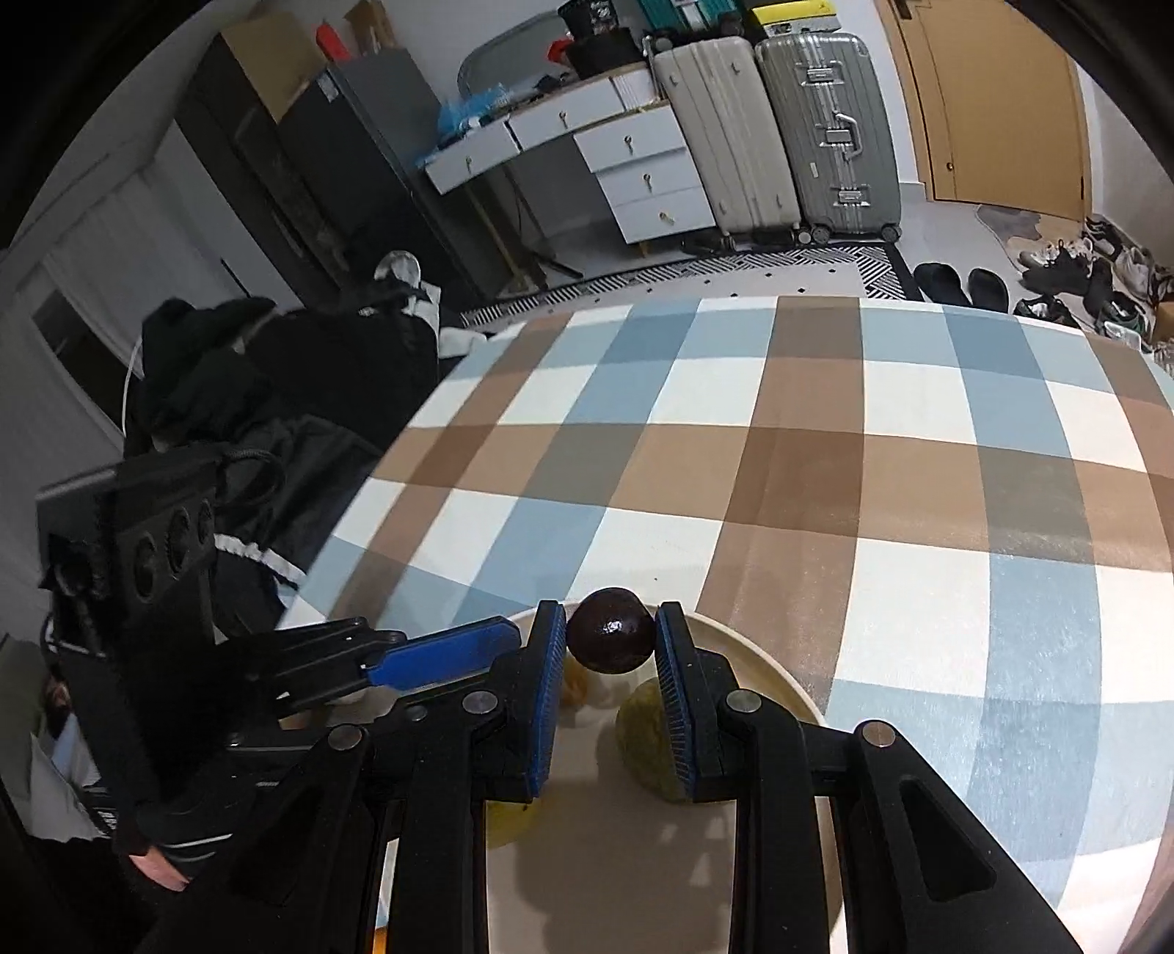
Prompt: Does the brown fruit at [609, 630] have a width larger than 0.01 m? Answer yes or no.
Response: yes

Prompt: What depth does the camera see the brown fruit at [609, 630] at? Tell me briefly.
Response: 0.116 m.

